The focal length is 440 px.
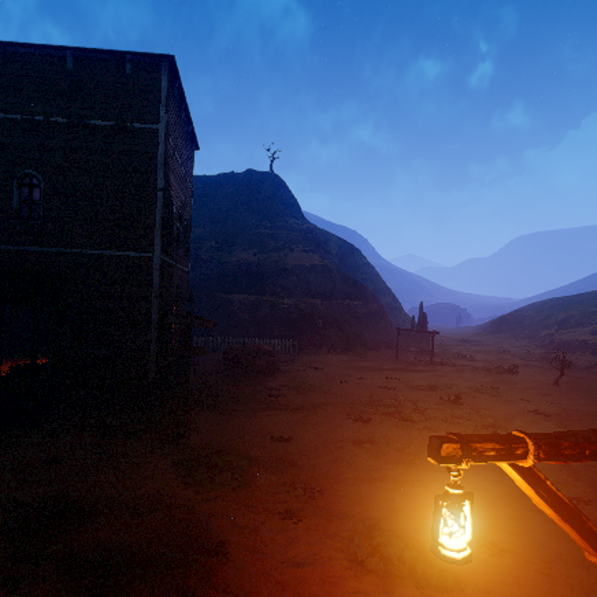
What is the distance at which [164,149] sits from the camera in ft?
45.2

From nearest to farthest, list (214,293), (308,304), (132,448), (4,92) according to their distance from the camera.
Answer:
(132,448), (4,92), (308,304), (214,293)

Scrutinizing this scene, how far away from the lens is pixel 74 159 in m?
13.3

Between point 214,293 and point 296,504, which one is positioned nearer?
point 296,504

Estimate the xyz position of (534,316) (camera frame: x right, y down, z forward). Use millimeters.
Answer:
(29888, 2488, 58208)

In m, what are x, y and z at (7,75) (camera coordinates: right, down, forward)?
(-8.93, -6.80, 13.02)

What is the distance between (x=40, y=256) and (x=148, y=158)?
4.56m

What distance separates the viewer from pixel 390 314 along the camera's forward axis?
54.4 metres

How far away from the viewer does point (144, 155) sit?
13.6 m

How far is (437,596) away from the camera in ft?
19.4

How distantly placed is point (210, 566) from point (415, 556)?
3.09 meters

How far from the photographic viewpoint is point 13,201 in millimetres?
13023

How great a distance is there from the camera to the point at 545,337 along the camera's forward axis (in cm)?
4598

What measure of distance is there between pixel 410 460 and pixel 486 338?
48.5 metres

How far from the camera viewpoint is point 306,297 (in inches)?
1407

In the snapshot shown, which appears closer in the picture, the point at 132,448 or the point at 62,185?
the point at 132,448

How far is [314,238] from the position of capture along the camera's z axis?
48805mm

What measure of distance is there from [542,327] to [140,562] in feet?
176

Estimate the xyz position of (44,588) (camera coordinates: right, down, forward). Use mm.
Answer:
(-3269, 3729, 5289)

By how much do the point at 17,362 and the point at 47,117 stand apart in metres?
8.87

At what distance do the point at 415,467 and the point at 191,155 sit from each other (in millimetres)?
16512

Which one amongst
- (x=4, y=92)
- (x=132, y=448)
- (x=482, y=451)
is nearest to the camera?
(x=482, y=451)

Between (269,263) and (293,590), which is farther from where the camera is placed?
(269,263)
